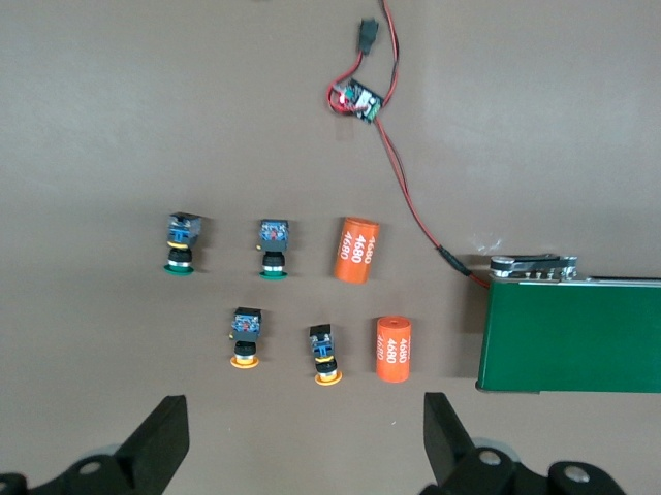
From the lens, point column 444, row 47 is about 49 centimeters away.
The direct distance between point column 372, row 176 and point column 444, row 47 works out to 18 centimeters.
Looking at point column 538, row 277 and point column 608, row 404, what sits nearer the lens is point column 538, row 277.
The camera sees point column 581, row 250 at a depth of 55 centimeters.
Relative to the camera, point column 169, row 265 sits at a depth of 52 centimeters.
